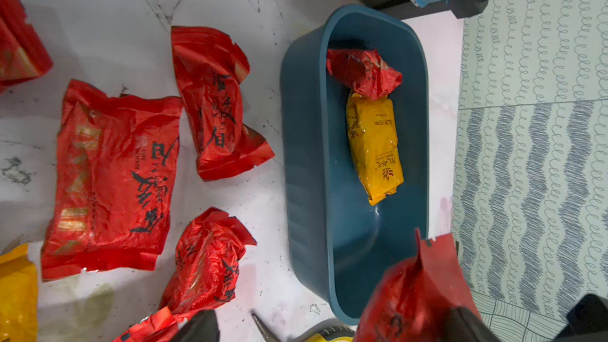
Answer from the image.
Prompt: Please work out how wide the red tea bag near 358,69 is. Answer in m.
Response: around 0.043 meters

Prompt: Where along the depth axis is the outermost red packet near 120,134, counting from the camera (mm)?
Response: around 153 millimeters

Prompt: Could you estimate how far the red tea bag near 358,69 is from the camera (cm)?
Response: around 25.9 centimeters

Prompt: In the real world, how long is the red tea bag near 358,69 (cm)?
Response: around 6.7 centimeters

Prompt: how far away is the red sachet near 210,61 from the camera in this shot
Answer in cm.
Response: around 18.0 centimeters

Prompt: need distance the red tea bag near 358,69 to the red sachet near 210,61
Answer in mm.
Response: around 127 millimeters

